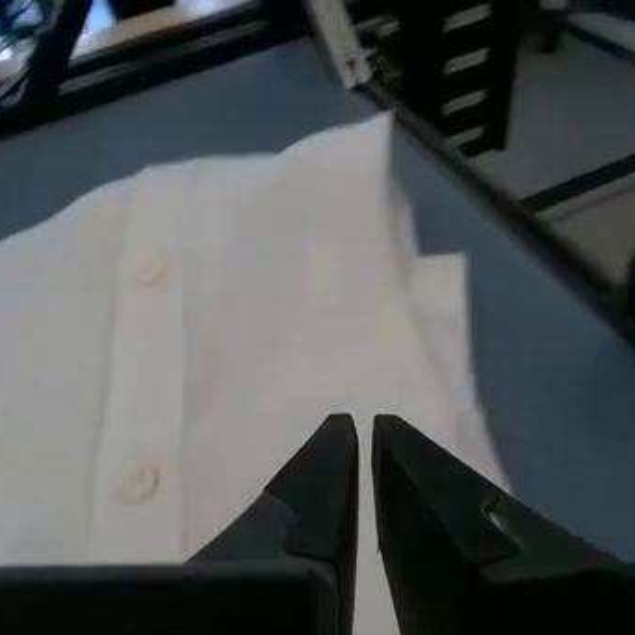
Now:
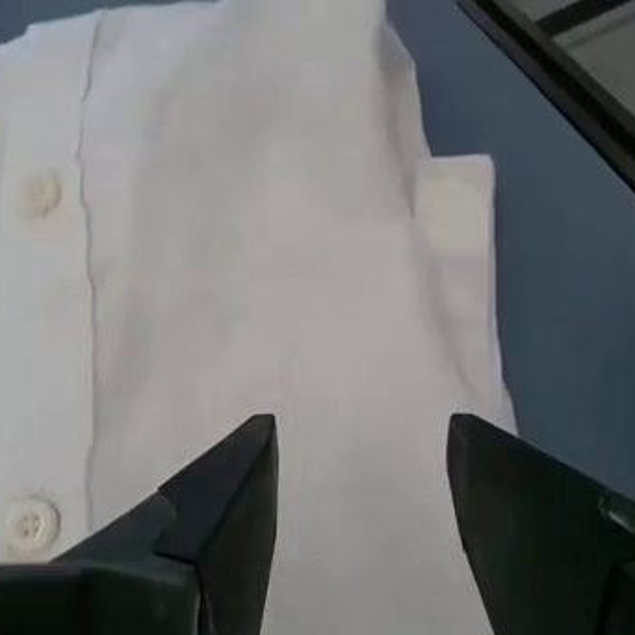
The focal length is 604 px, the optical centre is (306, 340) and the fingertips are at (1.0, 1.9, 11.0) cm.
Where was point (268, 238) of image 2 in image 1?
[308, 303]
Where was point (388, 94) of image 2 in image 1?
[392, 215]
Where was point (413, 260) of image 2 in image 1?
[409, 321]
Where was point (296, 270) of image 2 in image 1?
[328, 323]
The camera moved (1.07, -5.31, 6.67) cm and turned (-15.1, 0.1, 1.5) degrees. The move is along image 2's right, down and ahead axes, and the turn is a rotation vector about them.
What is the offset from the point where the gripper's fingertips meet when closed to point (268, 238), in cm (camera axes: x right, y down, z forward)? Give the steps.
Match in image 1: (308, 303)
Lens distortion: small
Without the rotation = (308, 303) rotated by (15.1, -0.1, -1.5) degrees = (304, 137)
Shift in y = 137 - 238 = -101 px
Pixels from centre = 137 - 340 = -203 px
Depth = (focal length * move down - pixels from centre * move ahead) / shift = (604 * (-5.31) - (-203) * 6.67) / (-101) = (-3207.24 - (-1354.01)) / (-101) = -1853.23 / (-101) = 18.3 cm
Right of the camera = (x - centre x) * depth / focal length = (268 - 306) * 18.3 / 604 = -1.2 cm
Down from the camera = (y - centre y) * depth / focal length = (238 - 340) * 18.3 / 604 = -3.1 cm
Offset = (right, down, depth) - fingertips = (-1.2, -3.1, 18.3) - (1.0, 1.9, 11.0) = (-2.2, -5.0, 7.3) cm
Would the fingertips close on that exact spot? no
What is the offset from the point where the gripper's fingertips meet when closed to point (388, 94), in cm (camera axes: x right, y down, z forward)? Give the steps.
Match in image 1: (392, 215)
Lens distortion: small
Without the rotation = (392, 215) rotated by (15.1, -0.1, -1.5) degrees = (393, 33)
Shift in y = 33 - 94 = -61 px
Pixels from centre = 33 - 340 = -307 px
Depth = (focal length * move down - pixels from centre * move ahead) / shift = (604 * (-5.31) - (-307) * 6.67) / (-61) = (-3207.24 - (-2047.69)) / (-61) = -1159.55 / (-61) = 19.0 cm
Right of the camera = (x - centre x) * depth / focal length = (388 - 306) * 19.0 / 604 = 2.6 cm
Down from the camera = (y - centre y) * depth / focal length = (94 - 340) * 19.0 / 604 = -7.7 cm
Offset = (right, down, depth) - fingertips = (2.6, -7.7, 19.0) - (1.0, 1.9, 11.0) = (1.6, -9.6, 8.0) cm
Would the fingertips close on that exact spot? no
